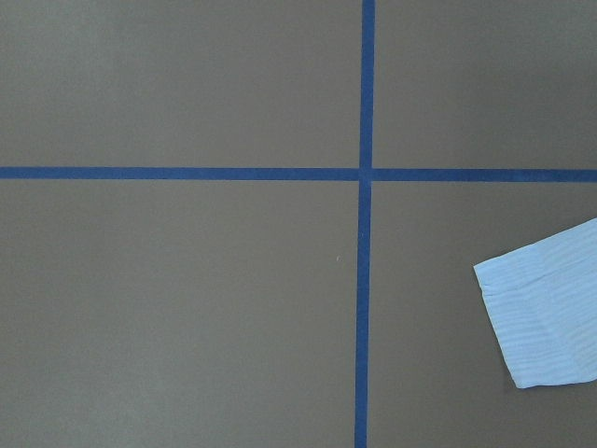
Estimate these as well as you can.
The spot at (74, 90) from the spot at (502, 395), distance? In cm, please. 42.8 centimeters
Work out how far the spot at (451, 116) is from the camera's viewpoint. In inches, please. 13.4 inches
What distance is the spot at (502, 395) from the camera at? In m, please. 0.343 meters
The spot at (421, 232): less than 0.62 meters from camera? Yes
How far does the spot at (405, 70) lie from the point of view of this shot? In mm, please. 342 millimeters
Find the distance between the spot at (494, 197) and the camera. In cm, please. 34.0 centimeters
